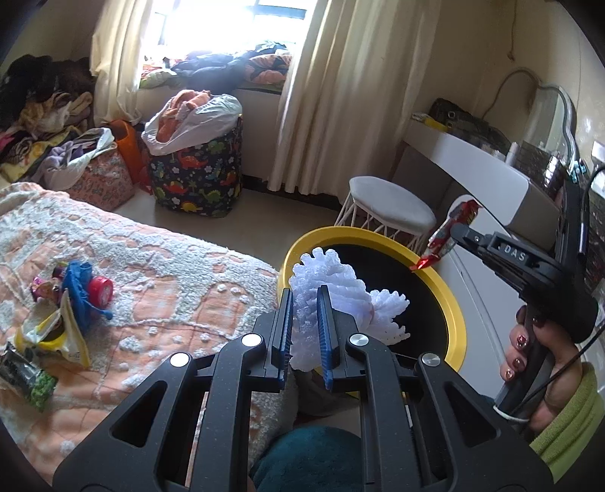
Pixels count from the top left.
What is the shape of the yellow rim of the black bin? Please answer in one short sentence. The yellow rim is round.
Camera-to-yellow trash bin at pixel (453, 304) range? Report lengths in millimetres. 282 millimeters
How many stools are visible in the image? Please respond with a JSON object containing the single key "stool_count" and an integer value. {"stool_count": 1}
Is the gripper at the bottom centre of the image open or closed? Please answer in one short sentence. The gripper is open, with a visible gap between its jaws.
